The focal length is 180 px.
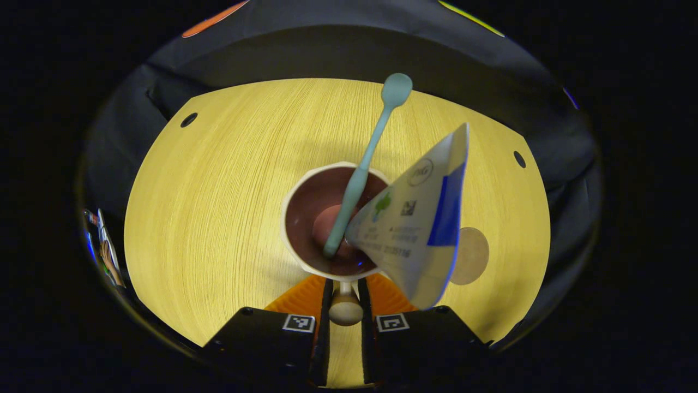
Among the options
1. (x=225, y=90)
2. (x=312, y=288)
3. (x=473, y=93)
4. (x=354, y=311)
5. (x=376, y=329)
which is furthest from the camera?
(x=225, y=90)

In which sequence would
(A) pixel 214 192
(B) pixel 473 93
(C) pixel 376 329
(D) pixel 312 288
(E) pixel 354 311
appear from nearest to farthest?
(C) pixel 376 329
(E) pixel 354 311
(D) pixel 312 288
(A) pixel 214 192
(B) pixel 473 93

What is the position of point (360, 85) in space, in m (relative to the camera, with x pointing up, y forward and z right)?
(0.320, 0.341, 0.030)

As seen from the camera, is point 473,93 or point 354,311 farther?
point 473,93

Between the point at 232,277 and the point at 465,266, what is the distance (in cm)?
37.1

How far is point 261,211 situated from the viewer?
0.775ft

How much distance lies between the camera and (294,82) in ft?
1.11

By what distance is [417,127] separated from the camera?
305mm

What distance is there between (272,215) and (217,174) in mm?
147

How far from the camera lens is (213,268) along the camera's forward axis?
0.648ft

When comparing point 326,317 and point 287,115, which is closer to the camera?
point 326,317

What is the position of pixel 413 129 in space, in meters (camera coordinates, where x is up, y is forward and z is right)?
(0.162, 0.303, 0.131)

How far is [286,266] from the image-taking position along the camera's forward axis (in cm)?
21.5

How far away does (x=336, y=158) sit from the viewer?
0.896 ft

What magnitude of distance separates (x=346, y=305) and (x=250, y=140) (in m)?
0.33

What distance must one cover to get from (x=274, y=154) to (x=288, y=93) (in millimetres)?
207

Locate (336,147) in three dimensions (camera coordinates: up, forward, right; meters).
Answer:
(0.103, 0.280, -0.019)

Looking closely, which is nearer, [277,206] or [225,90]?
[277,206]

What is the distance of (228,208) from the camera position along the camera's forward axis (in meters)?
0.23

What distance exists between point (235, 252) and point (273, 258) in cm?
6.4

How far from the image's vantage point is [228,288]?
19.1cm

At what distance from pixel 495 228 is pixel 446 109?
1.129 feet

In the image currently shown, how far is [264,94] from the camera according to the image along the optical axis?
32.0 centimetres
